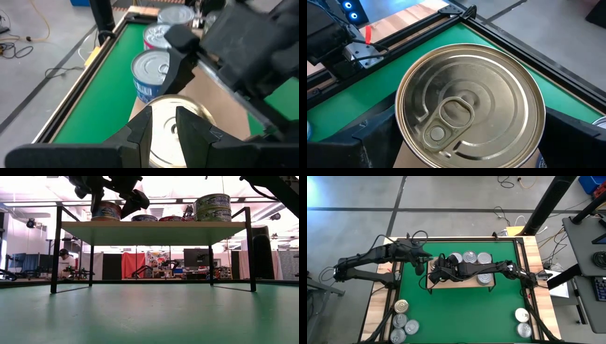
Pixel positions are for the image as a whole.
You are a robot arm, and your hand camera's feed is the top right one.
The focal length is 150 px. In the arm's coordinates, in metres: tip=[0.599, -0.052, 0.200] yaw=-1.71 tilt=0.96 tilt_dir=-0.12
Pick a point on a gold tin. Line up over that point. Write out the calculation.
Gold tin: at (468, 105)
Spot straight below the gripper: (470, 109)
Offset right in the image ≈ -0.003 m
Offset up in the image ≈ -0.006 m, after correcting for the viewing angle (in raw pixels, the point is above the landing spot)
Image right, in the arm's axes = (cos(yaw), sin(yaw)) = (cos(-1.71), sin(-1.71)) = (-0.139, -0.990)
Image up, in the arm's axes = (-sin(yaw), cos(yaw)) = (0.990, -0.139)
Move = offset right * image right + offset up * image up = -0.003 * (-0.139, -0.990) + (-0.006) * (0.990, -0.139) = (-0.006, 0.004) m
Goal = tip + move = (0.599, -0.052) + (-0.006, 0.004) = (0.593, -0.048) m
Length of the move = sqrt((-0.006)^2 + 0.004^2) = 0.007 m
Already lined up (within 0.02 m)? 0.007 < 0.02, so yes
